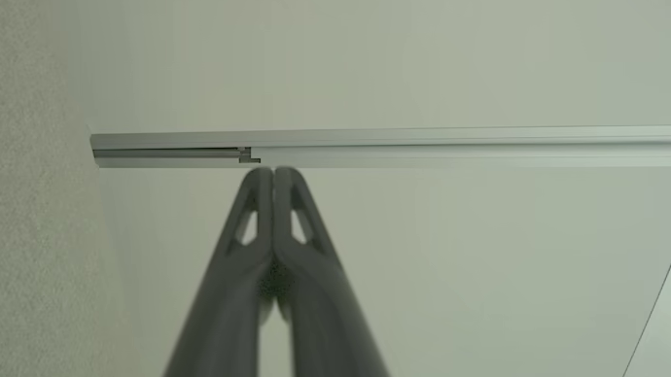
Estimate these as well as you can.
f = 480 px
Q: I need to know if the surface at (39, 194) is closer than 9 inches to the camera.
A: No
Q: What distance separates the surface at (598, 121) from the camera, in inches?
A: 30.4 inches
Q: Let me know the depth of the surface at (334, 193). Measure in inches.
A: 31.7 inches
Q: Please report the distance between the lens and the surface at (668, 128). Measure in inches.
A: 31.1 inches
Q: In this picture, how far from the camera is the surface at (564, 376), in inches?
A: 42.6 inches
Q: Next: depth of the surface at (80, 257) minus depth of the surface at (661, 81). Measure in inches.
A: -14.8 inches
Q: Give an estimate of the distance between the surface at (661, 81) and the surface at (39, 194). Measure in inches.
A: 32.8 inches
